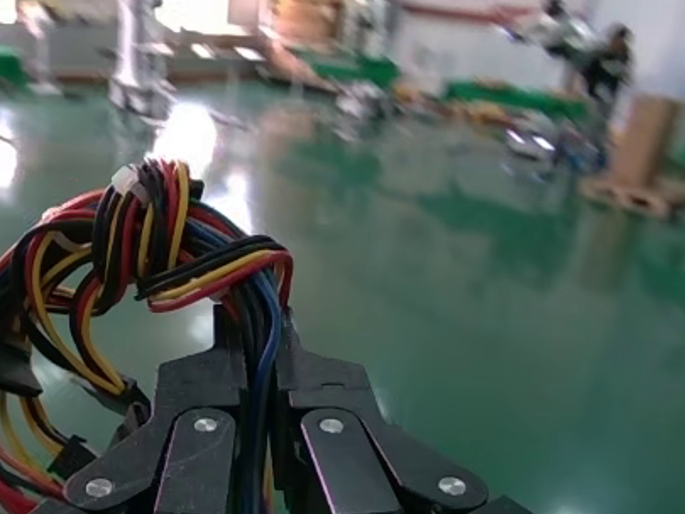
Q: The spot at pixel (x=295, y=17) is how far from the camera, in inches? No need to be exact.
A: Its depth is about 413 inches.
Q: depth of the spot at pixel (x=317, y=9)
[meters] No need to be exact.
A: Looks like 10.35 meters.
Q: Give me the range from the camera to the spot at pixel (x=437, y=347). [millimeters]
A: 3245 millimeters.
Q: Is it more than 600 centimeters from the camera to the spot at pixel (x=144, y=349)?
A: nope
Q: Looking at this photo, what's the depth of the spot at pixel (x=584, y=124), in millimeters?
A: Estimated at 8067 millimeters.
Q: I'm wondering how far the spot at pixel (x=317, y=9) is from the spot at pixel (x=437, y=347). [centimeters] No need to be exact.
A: Just about 805 centimeters.
